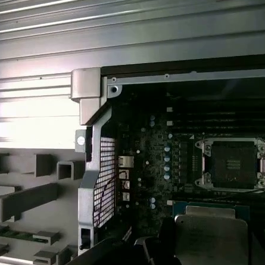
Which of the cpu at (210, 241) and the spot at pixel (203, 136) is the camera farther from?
Probably the spot at pixel (203, 136).
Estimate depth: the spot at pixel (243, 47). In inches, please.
I'd say 13.2 inches.
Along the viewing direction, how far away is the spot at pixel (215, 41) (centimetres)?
Maybe 34.5 centimetres.
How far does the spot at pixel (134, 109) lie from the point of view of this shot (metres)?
Looks like 0.330 metres.
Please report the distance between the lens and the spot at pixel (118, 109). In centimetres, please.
Maybe 24.1 centimetres.
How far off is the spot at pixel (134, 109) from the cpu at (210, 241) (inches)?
Looks like 8.8 inches.
